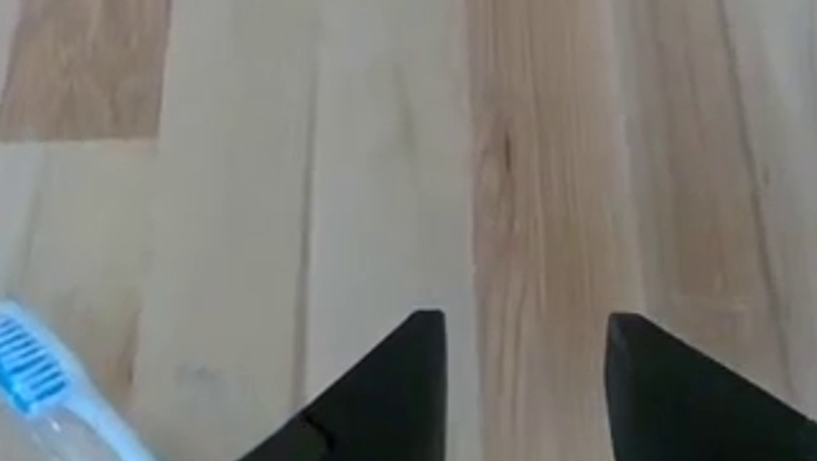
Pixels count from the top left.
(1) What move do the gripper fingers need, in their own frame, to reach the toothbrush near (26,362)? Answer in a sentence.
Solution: Reaching the toothbrush near (26,362) means the fingers travel 110 millimetres left, 47 millimetres down and 72 millimetres forward.
